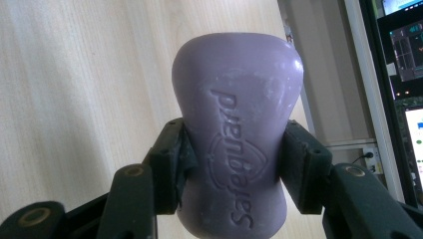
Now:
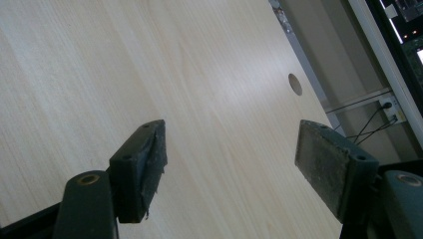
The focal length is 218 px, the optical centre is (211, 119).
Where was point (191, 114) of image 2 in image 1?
hidden
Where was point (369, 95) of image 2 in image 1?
[355, 141]
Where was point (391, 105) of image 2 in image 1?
[373, 155]
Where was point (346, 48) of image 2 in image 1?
[343, 91]
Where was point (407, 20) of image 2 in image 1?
[403, 80]
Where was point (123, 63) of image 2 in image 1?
[139, 100]
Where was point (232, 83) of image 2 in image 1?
hidden
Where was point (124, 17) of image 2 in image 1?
[150, 48]
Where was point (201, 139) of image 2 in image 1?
hidden
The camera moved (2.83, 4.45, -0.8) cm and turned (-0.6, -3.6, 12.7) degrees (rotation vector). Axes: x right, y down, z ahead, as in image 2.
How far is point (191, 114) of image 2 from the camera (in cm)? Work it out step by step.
In image 1: hidden, so can't triangulate
Depth ≈ 23.2 cm
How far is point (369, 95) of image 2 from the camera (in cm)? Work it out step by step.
In image 1: (355, 141)
Lens distortion: small
With the camera's turn undone = (355, 141) rotated by (0.6, 3.6, -12.7) degrees = (377, 104)
Disparity in y = 104 - 95 = 9 px, too small to triangulate
Depth ≈ 103.0 cm
